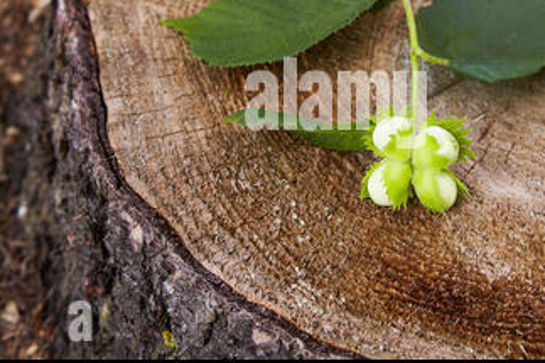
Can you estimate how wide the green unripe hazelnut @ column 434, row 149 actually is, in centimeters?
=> 1.7
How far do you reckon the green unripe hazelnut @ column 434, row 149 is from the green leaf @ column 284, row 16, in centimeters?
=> 9.6
